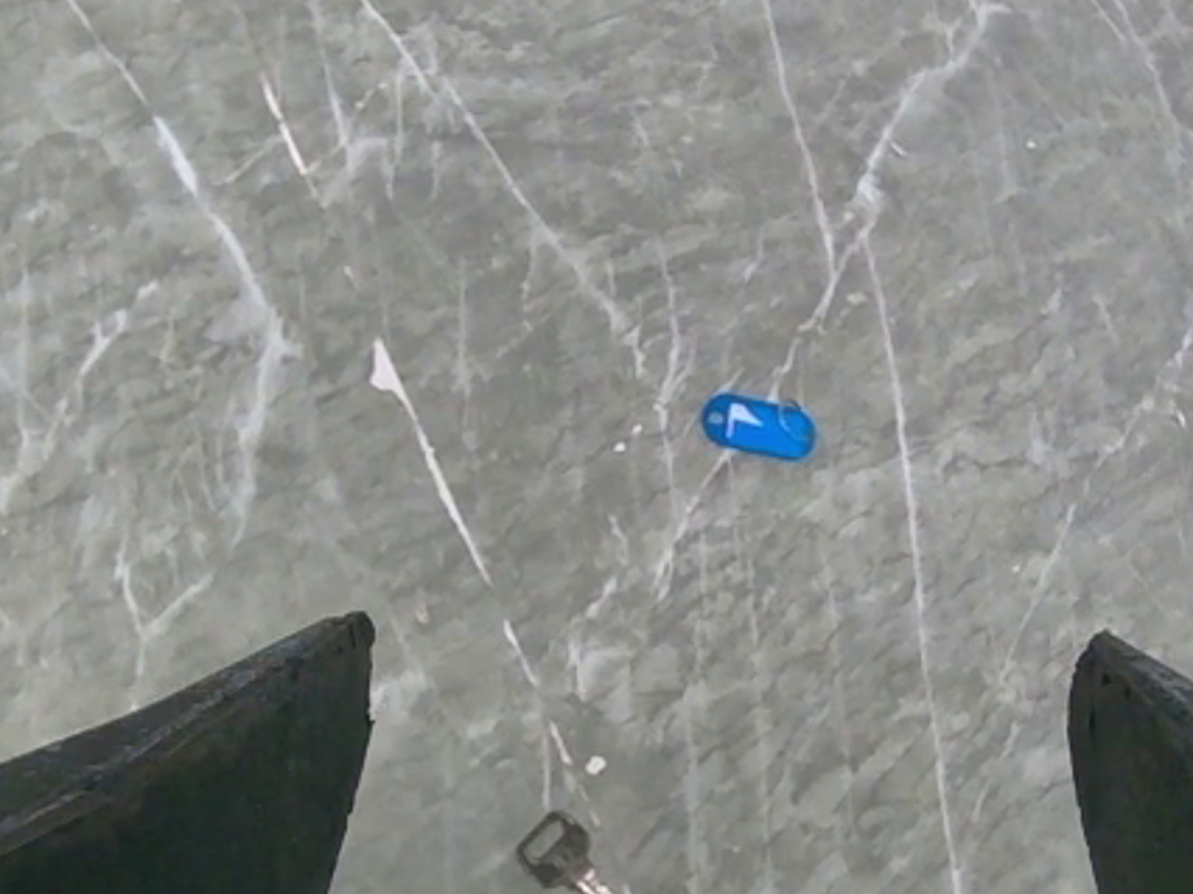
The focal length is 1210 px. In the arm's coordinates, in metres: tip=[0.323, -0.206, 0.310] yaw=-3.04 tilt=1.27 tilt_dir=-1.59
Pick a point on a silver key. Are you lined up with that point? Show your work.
Silver key: at (550, 850)
Going straight down, the gripper lands at: (422, 843)
Error right in the picture ≈ 0.043 m
Error up in the picture ≈ 0.000 m
Picture right, in the arm's axes = (cos(yaw), sin(yaw)) = (cos(-3.04), sin(-3.04)) = (-0.995, -0.101)
Picture up, in the arm's axes = (-sin(yaw), cos(yaw)) = (0.101, -0.995)
Move = error right × picture right + error up × picture up = 0.043 × (-0.995, -0.101) + 0.000 × (0.101, -0.995) = (-0.043, -0.004) m
Target = tip + move = (0.323, -0.206) + (-0.043, -0.004) = (0.280, -0.210) m
Length of the move = √((-0.043)² + (-0.004)²) = 0.043 m
Lined up (within 0.02 m)? 0.043 ≥ 0.02, so no
